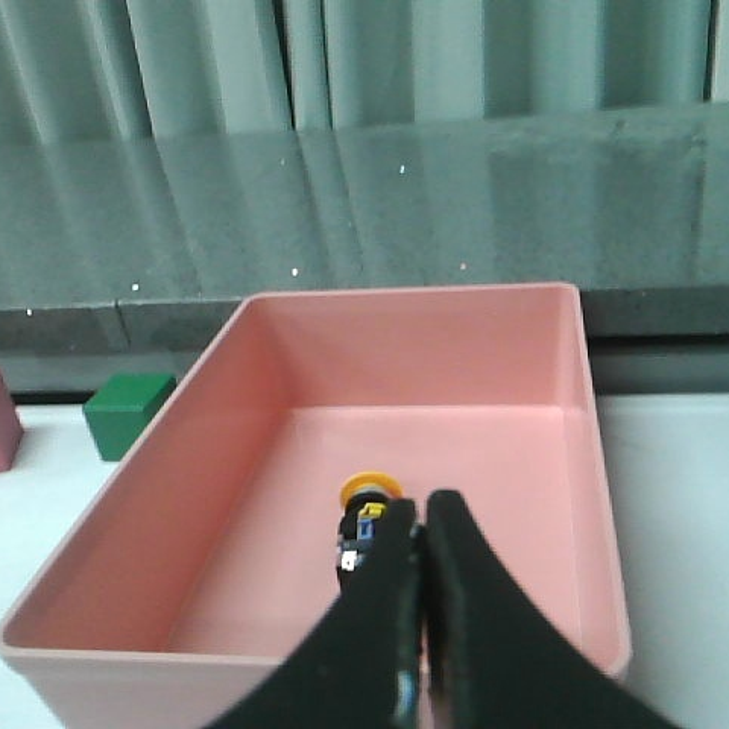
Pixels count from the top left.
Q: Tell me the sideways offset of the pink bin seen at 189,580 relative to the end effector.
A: 13.5 cm left
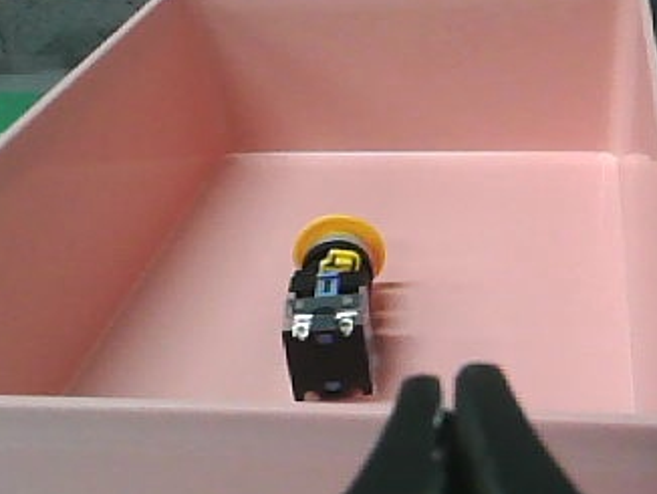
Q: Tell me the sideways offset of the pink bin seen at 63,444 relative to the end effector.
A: 9.5 cm left
